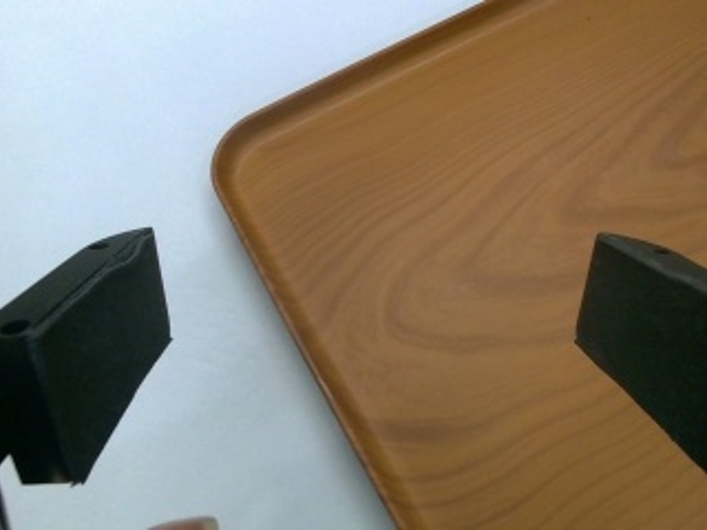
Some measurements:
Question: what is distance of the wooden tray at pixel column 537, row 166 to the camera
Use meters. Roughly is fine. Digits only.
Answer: 0.22

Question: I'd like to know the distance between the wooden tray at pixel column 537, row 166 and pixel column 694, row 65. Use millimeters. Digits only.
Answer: 104

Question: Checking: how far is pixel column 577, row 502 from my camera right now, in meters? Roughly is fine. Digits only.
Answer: 0.16

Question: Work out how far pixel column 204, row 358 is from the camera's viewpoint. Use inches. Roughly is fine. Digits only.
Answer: 8

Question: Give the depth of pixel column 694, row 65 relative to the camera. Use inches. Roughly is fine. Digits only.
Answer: 10

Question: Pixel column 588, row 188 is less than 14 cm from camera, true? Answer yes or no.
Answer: no

